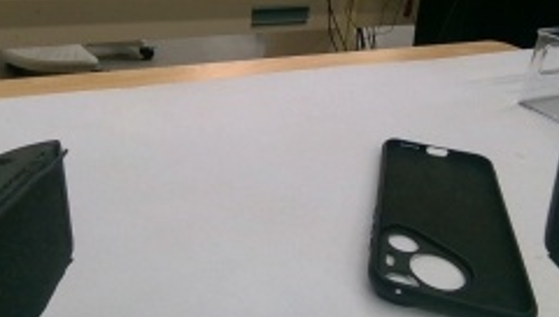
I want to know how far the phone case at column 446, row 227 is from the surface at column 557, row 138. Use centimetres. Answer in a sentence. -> Measured in 3D, the distance from the phone case at column 446, row 227 to the surface at column 557, row 138 is 20 centimetres.
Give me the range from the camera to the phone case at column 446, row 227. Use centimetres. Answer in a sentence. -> Seen from the camera, the phone case at column 446, row 227 lies at a depth of 30 centimetres.
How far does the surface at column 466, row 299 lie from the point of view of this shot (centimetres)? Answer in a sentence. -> From where the picture was taken, the surface at column 466, row 299 is about 25 centimetres away.
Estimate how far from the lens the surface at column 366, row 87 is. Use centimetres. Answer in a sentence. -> From the lens, the surface at column 366, row 87 is about 50 centimetres away.
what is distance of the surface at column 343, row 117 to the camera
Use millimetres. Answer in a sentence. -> From where the picture was taken, the surface at column 343, row 117 is about 432 millimetres away.
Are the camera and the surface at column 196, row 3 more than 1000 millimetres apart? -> yes
